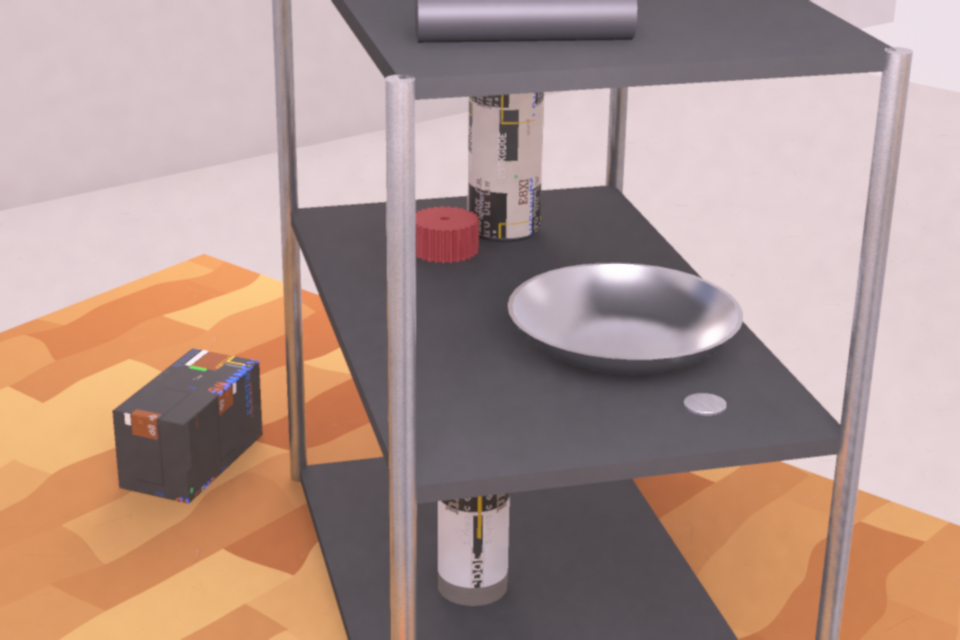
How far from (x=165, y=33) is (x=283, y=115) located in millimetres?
3476

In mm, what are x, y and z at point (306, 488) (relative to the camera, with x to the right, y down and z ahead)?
(-137, 133, 1298)

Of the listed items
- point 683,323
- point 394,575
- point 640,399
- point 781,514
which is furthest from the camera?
point 781,514

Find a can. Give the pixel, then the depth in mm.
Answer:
(505, 164), 1153 mm

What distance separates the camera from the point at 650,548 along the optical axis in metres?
1.225

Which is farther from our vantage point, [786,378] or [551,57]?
[786,378]

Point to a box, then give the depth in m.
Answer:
[188, 425], 1.272 m

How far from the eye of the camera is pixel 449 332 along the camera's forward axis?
1042 millimetres

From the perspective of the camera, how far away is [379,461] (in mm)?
1339

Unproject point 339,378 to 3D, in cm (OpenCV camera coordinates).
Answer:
(-12.8, 5.3, 149.8)

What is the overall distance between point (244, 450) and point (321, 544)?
17.0 cm

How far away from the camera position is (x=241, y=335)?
1578mm

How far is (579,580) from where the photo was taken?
1.185 metres

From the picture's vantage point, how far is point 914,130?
5170 mm

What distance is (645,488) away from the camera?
1326 millimetres

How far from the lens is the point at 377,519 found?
125.7 centimetres

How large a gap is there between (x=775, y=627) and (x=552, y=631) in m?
0.159

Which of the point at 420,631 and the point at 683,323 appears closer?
the point at 683,323

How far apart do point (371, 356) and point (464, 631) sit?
231mm
